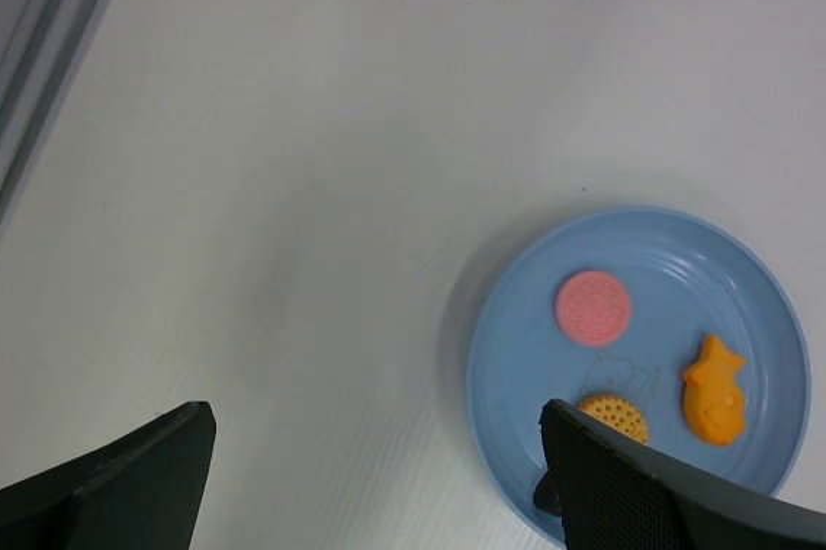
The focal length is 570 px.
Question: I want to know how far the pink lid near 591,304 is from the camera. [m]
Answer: 0.330 m

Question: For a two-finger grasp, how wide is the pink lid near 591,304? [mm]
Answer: 44 mm

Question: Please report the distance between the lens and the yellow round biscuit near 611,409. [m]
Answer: 0.325 m

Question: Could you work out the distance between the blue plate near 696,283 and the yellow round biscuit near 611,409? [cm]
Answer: 9.3 cm

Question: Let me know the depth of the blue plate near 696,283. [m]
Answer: 0.335 m

